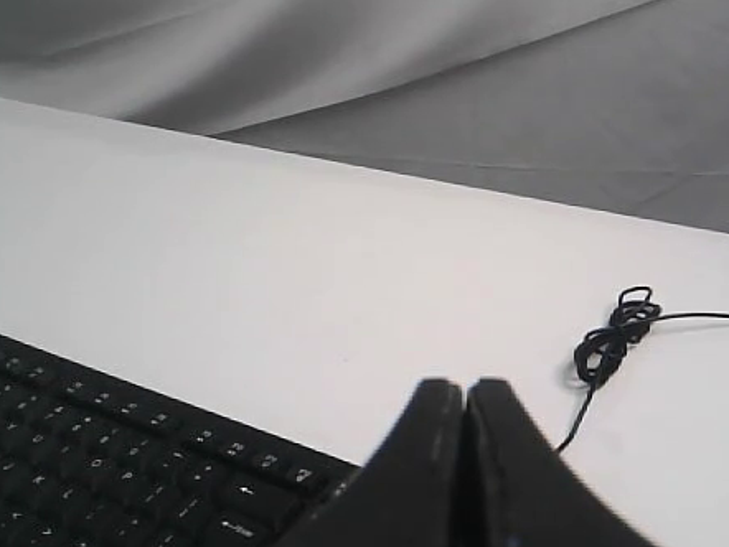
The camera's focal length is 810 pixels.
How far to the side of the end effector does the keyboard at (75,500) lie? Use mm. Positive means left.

162

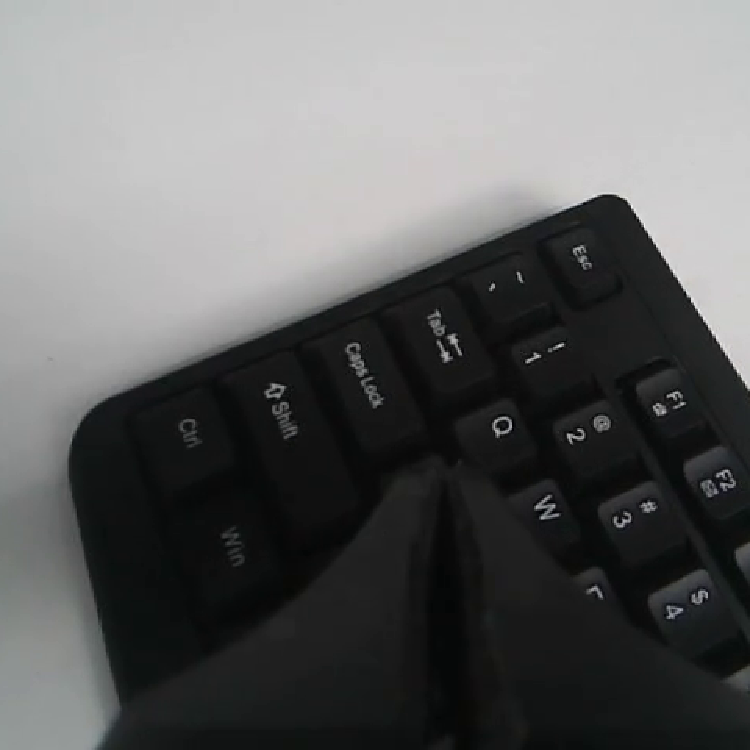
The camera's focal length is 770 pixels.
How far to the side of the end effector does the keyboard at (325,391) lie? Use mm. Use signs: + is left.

24

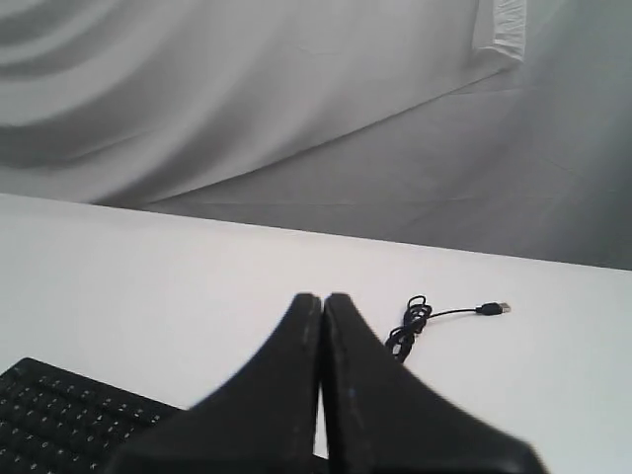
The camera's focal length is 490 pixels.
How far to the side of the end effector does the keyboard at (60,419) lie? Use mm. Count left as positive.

220

